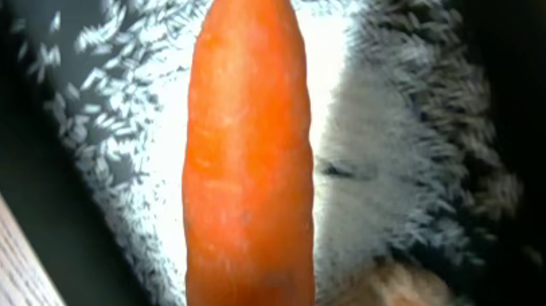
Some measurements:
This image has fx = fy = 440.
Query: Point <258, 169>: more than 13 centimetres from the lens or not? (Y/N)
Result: N
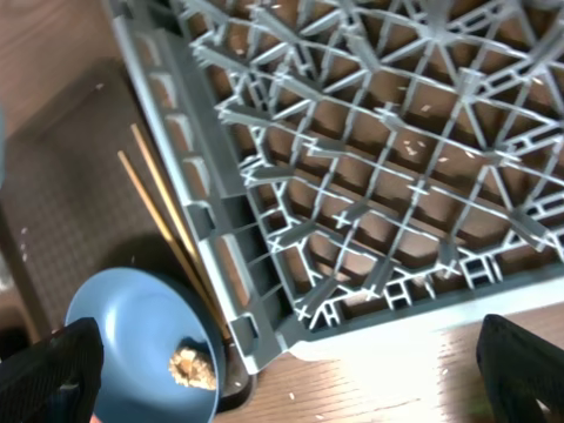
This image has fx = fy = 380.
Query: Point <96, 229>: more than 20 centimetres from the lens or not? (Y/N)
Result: Y
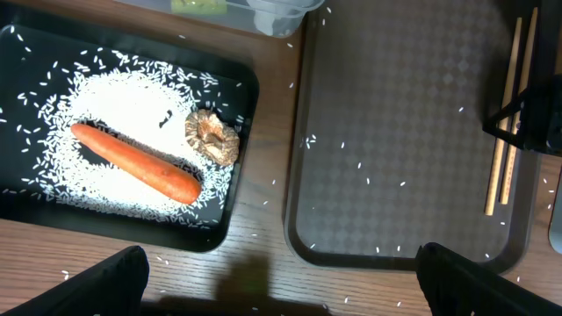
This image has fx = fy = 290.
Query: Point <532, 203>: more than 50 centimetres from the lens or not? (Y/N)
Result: N
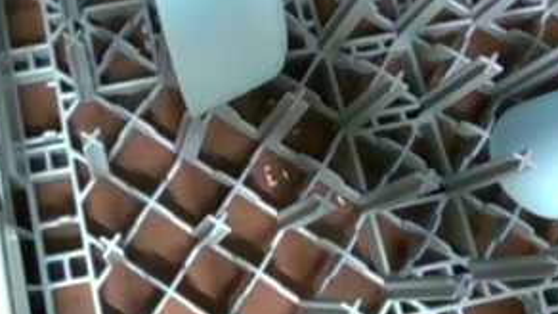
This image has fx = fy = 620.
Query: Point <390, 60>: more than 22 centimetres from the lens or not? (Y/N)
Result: Y
